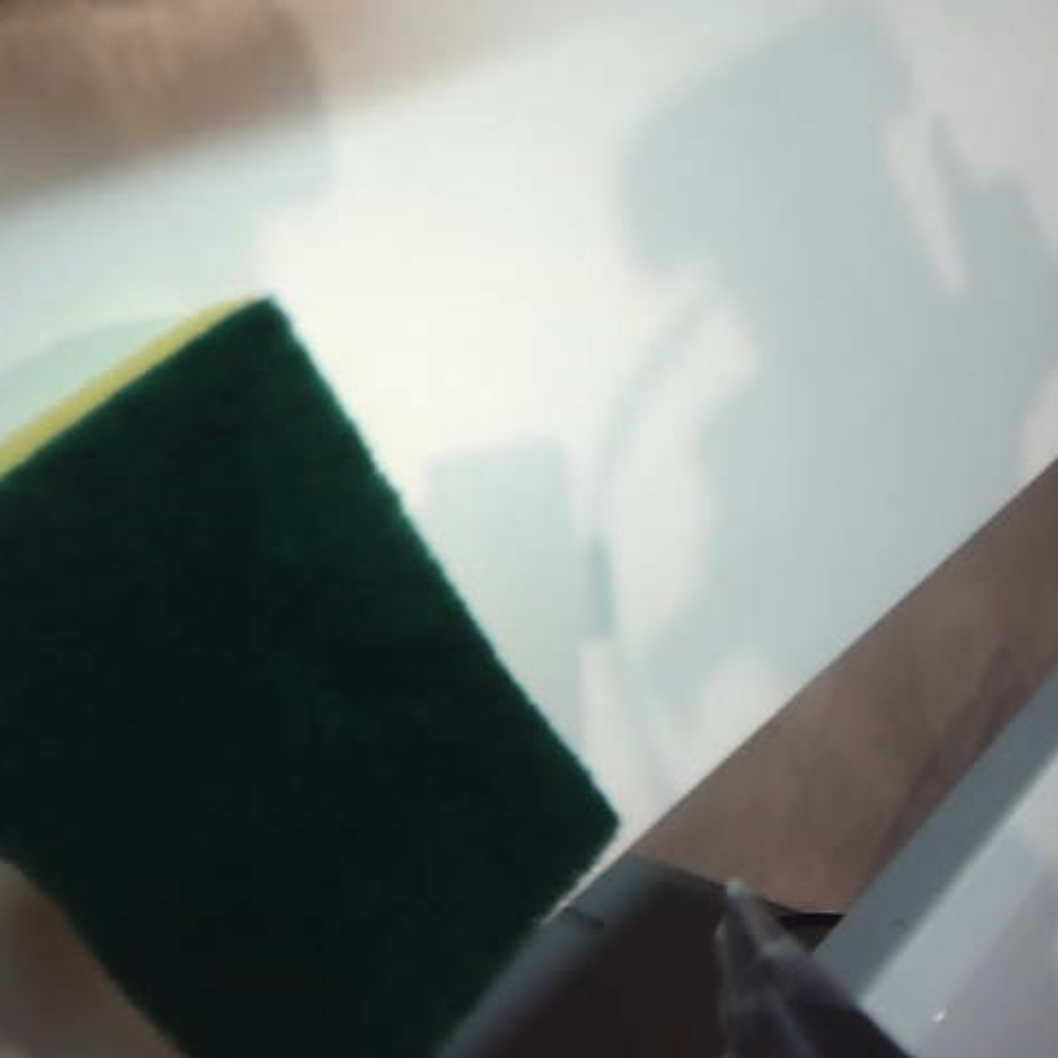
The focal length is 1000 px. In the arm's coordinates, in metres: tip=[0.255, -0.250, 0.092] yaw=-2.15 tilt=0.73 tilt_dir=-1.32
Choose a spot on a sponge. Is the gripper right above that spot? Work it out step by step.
Sponge: pixel (168, 651)
Where the gripper would land: (197, 827)
Offset right in the image: about -0.005 m
Offset up in the image: about 0.022 m
Image right, in the arm's axes = (cos(yaw), sin(yaw)) = (cos(-2.15), sin(-2.15)) = (-0.547, -0.837)
Image up, in the arm's axes = (-sin(yaw), cos(yaw)) = (0.837, -0.547)
Move = offset right * image right + offset up * image up = -0.005 * (-0.547, -0.837) + 0.022 * (0.837, -0.547) = (0.021, -0.008) m
Goal = tip + move = (0.255, -0.250) + (0.021, -0.008) = (0.276, -0.258) m
Length of the move = sqrt(0.021^2 + (-0.008)^2) = 0.022 m
Lined up (within 0.02 m)? 0.022 >= 0.02, so no
